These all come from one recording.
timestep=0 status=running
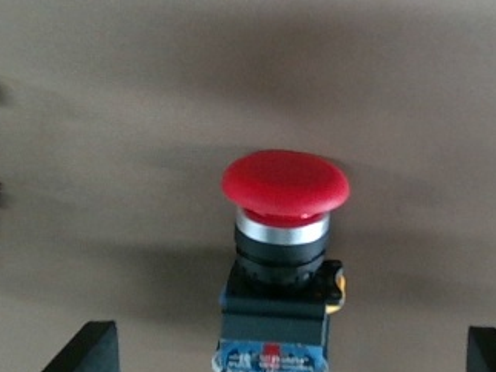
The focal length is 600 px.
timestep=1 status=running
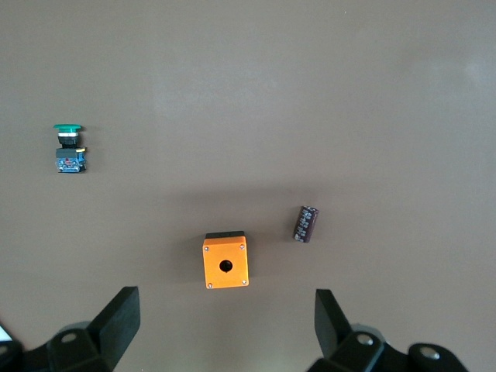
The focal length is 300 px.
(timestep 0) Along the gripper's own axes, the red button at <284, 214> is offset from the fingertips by 0.004 m left, 0.034 m up and 0.007 m forward.
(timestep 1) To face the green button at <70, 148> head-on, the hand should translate 0.280 m left and 0.086 m up.
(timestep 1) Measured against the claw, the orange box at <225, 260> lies left.
